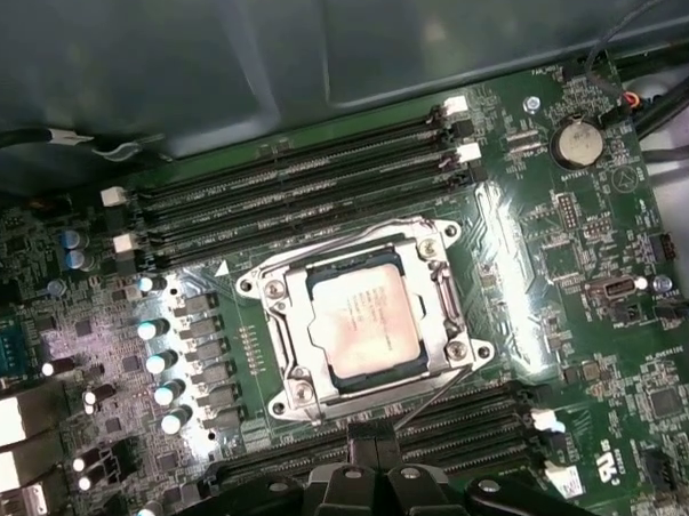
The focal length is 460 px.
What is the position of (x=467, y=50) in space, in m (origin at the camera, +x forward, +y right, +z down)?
(0.179, 0.049, -0.082)

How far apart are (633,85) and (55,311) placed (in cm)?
29.6

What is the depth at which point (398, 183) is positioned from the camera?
20.3 centimetres

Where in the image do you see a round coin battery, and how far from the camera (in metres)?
(576, 143), 0.201 metres

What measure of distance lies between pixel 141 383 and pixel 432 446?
0.131m

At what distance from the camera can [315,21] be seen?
0.432 feet

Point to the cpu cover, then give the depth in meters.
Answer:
(439, 295), 0.197 meters

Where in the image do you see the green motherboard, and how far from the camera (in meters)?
(576,282), 0.204 meters

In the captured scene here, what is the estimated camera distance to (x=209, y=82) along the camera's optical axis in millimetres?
153

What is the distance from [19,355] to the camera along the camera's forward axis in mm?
196

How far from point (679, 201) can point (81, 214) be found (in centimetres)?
28.4

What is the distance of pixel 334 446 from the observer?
197 mm

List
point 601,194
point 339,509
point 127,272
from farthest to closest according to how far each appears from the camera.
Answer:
point 601,194, point 127,272, point 339,509

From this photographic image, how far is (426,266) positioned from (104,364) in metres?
0.149

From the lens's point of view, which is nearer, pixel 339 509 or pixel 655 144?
pixel 339 509

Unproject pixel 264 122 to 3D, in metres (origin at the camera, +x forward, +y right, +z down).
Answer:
(0.197, -0.035, -0.059)

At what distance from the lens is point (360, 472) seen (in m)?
0.110

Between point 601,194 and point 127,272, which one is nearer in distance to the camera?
point 127,272

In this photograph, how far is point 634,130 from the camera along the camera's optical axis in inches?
8.19

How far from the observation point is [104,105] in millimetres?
150
